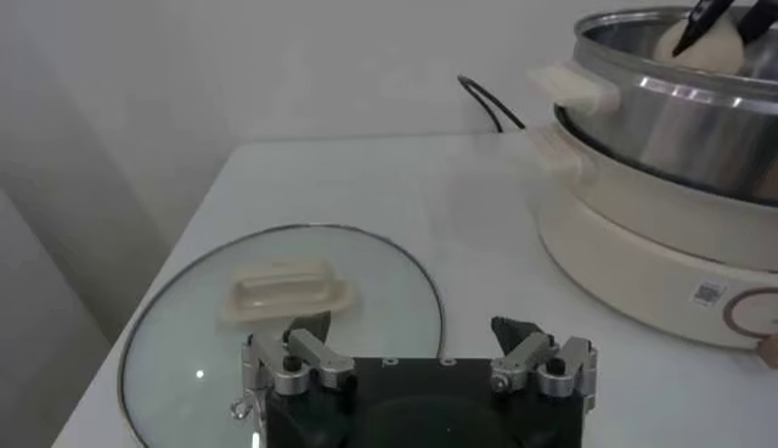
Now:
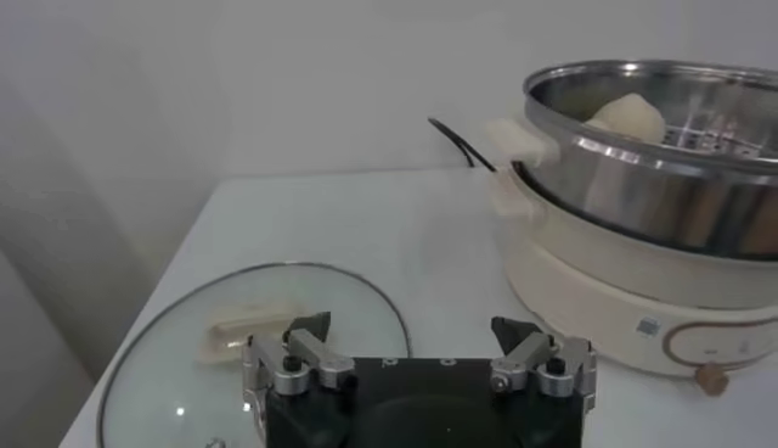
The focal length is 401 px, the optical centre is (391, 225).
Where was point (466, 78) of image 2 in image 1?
[499, 35]
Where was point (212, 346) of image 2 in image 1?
[236, 303]
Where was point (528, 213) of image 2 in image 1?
[576, 168]
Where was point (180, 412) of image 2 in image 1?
[200, 375]
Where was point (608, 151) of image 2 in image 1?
[675, 91]
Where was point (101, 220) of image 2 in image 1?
[120, 185]
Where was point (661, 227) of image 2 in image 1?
[732, 175]
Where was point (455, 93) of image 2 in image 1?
[487, 51]
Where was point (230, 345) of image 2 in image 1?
[256, 304]
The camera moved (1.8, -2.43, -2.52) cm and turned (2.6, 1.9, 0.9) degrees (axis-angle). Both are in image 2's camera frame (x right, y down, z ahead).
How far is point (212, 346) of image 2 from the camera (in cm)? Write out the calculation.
Same point in image 1: (236, 303)
Lens distortion: small
With the camera's turn undone = (236, 303) rotated by (-2.6, -1.9, -0.9) degrees = (220, 326)
Parallax in y = 326 - 346 = -20 px
Pixels from centre = 326 - 225 = 101 px
Depth = (focal length * move down - pixels from centre * move ahead) / parallax = (401 * (-2.43) - 101 * (-2.52)) / (-20) = (-974.43 - (-254.52)) / (-20) = -719.91 / (-20) = 36.0 cm
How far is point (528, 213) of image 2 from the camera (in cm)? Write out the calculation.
Same point in image 1: (576, 168)
Lens distortion: small
With the camera's turn undone = (576, 168) rotated by (-2.6, -1.9, -0.9) degrees = (558, 184)
Parallax in x = 558 - 528 = 30 px
Pixels from centre = 558 - 391 = 167 px
Depth = (focal length * move right - pixels from centre * move ahead) / parallax = (401 * 1.8 - 167 * (-2.52)) / 30 = (721.8 - (-420.84)) / 30 = 1142.64 / 30 = 38.1 cm
